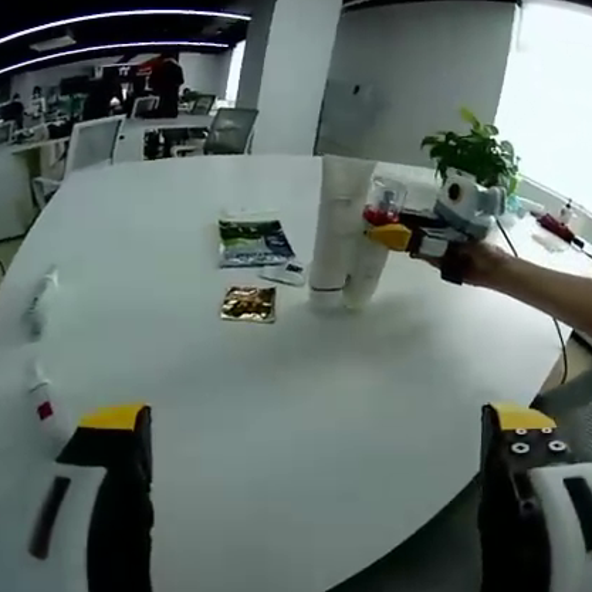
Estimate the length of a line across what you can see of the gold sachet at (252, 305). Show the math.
True span ≈ 6.5 cm
Edge pixels: (222, 305), (274, 305)
Span in pixels = 274 - 222 = 52 px
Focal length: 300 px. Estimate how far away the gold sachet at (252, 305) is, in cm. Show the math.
Distance from the camera = focal length × true span / span in pixels = 300 × 6.5 / 52 = 37.5 cm
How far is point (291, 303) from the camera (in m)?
0.38
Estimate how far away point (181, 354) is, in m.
0.27
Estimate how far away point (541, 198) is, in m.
1.80
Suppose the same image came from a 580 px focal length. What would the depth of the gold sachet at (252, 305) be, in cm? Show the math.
Distance from the camera = focal length × true span / span in pixels = 580 × 6.5 / 52 = 72.5 cm
